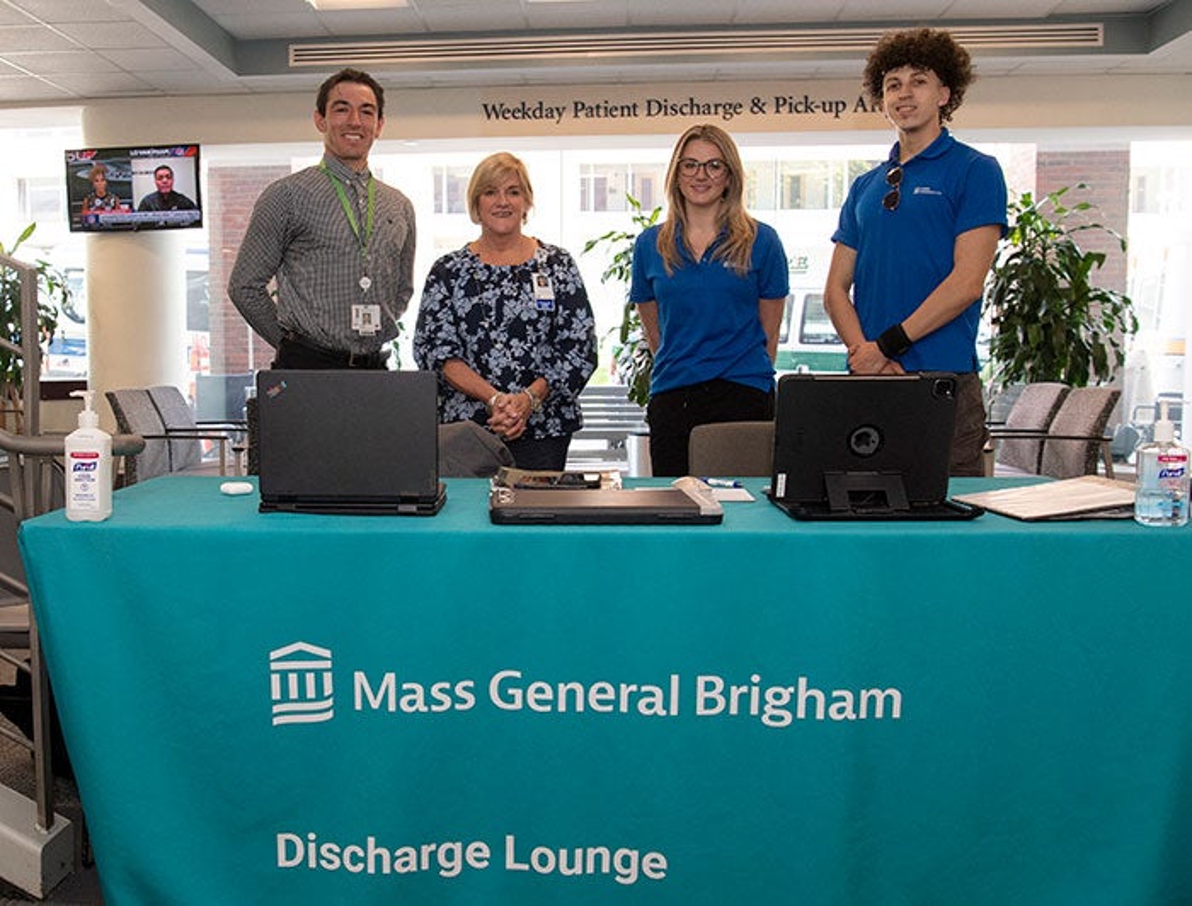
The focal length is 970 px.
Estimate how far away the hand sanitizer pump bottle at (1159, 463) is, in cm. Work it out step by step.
Endpoints: (1163, 400), (1162, 526)
Physical size ≈ 20.7 cm
Size in the image = √((1163 - 1162)² + (526 - 400)²) = 126 px
Distance from the camera = focal length · physical size / size in the image = 970 · 20.7 / 126 = 159.4 cm
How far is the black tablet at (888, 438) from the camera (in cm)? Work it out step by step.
Endpoints: (779, 381), (980, 514)
Physical size ≈ 40.9 cm
Size in the image = √((980 - 779)² + (514 - 381)²) = 241 px
Distance from the camera = focal length · physical size / size in the image = 970 · 40.9 / 241 = 164.6 cm
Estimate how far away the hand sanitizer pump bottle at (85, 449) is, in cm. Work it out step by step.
Endpoints: (89, 391), (88, 522)
Physical size ≈ 21.0 cm
Size in the image = √((89 - 88)² + (522 - 391)²) = 131 px
Distance from the camera = focal length · physical size / size in the image = 970 · 21.0 / 131 = 155.5 cm
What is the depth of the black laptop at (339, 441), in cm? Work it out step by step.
Endpoints: (256, 441), (438, 441)
Physical size ≈ 30.3 cm
Size in the image = 438 - 256 = 182 px
Distance from the camera = focal length · physical size / size in the image = 970 · 30.3 / 182 = 161.5 cm
